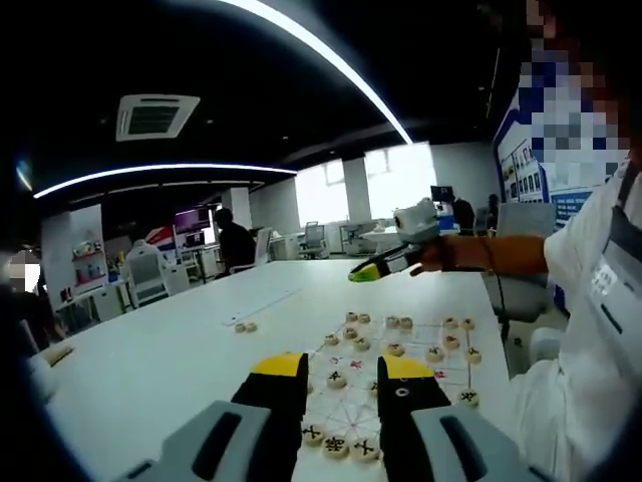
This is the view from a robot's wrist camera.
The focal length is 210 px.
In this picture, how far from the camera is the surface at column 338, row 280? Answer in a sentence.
From where the picture was taken, the surface at column 338, row 280 is about 75 cm away.

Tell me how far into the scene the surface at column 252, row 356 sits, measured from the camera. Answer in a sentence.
The surface at column 252, row 356 appears at a camera distance of 33 cm.

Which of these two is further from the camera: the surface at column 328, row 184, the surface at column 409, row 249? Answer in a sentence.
Of the surface at column 328, row 184 and the surface at column 409, row 249, the one sitting further away is the surface at column 328, row 184.

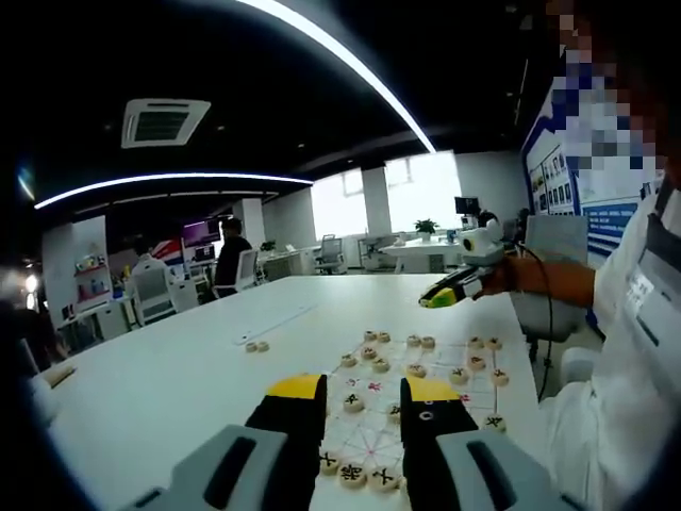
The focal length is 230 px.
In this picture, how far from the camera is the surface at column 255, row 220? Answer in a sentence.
From where the picture was taken, the surface at column 255, row 220 is about 621 cm away.

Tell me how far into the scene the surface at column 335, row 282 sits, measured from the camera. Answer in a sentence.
The surface at column 335, row 282 appears at a camera distance of 102 cm.

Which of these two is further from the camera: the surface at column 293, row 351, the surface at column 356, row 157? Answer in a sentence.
Of the surface at column 293, row 351 and the surface at column 356, row 157, the one sitting further away is the surface at column 356, row 157.

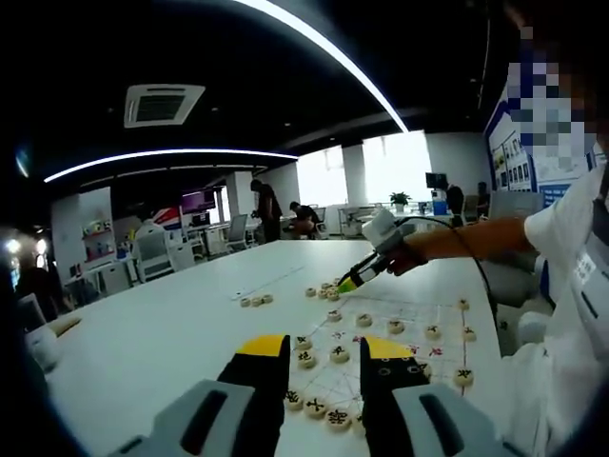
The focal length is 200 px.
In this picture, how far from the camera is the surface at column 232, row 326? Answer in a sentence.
From where the picture was taken, the surface at column 232, row 326 is about 36 cm away.

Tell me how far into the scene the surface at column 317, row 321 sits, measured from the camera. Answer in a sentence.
The surface at column 317, row 321 appears at a camera distance of 36 cm.

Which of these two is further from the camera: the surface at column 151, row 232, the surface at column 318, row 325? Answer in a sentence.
Of the surface at column 151, row 232 and the surface at column 318, row 325, the one sitting further away is the surface at column 151, row 232.

